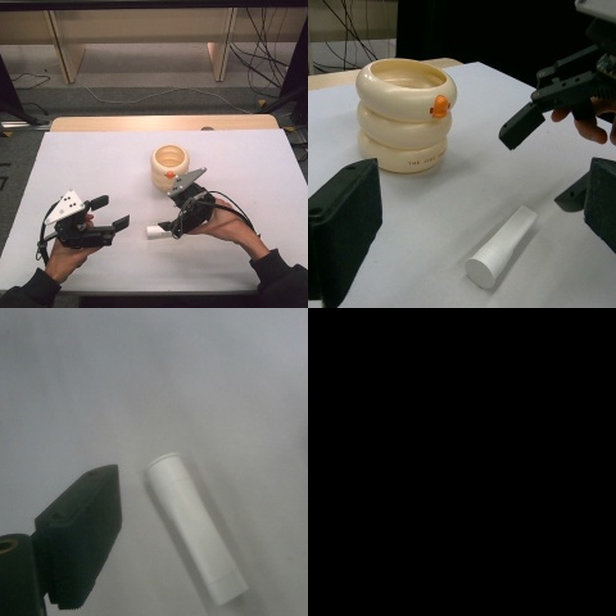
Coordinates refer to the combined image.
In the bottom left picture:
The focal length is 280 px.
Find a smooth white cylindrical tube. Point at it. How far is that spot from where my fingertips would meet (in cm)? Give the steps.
Where the fingertips would meet: pixel (215, 478), depth ≈ 11.2 cm
Smooth white cylindrical tube: pixel (195, 526), depth ≈ 15.7 cm
Ahead = object depth − fingertip depth = 15.7 − 11.2 = 4.5 cm
Right of the fingertips ≈ -0.7 cm
Down from the fingertips ≈ 3.0 cm
Distance = √(ahead² + right² + down²) = √(4.5² + (-0.7)² + 3.0²) = 5.5 cm
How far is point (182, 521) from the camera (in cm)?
15.9
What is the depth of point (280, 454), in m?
0.198
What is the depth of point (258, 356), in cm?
23.4
